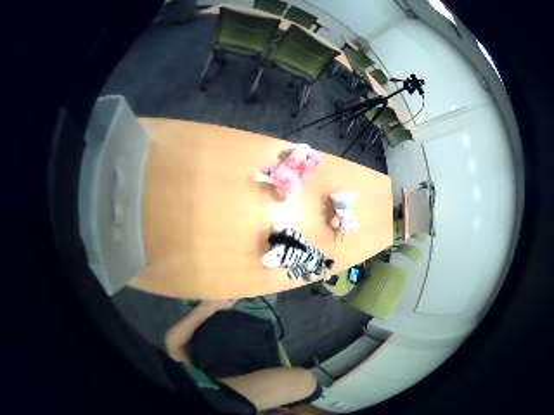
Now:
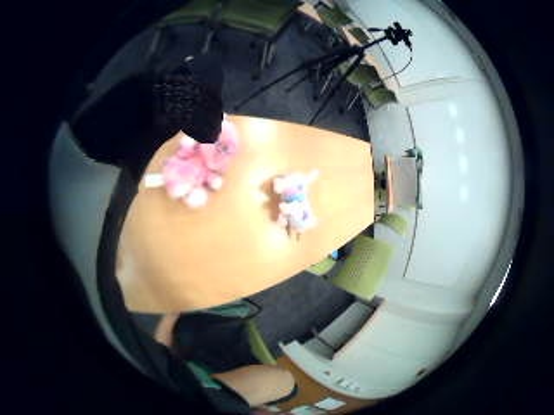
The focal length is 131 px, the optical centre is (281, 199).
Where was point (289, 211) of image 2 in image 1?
[343, 215]
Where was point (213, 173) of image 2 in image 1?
[301, 181]
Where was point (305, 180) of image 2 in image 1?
[352, 196]
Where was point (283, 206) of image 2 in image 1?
[339, 211]
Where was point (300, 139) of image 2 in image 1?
[344, 170]
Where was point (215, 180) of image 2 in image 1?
[300, 186]
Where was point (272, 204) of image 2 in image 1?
[328, 211]
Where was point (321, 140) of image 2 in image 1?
[356, 173]
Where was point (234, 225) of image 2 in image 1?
[305, 221]
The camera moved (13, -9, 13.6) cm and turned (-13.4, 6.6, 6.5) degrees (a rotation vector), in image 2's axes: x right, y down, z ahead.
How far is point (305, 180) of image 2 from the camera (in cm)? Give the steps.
In image 1: (352, 196)
Lens distortion: too large to triangulate
Depth ≈ 28.8 cm
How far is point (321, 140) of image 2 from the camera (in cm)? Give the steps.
In image 1: (356, 173)
Lens distortion: too large to triangulate
Depth ≈ 39.1 cm
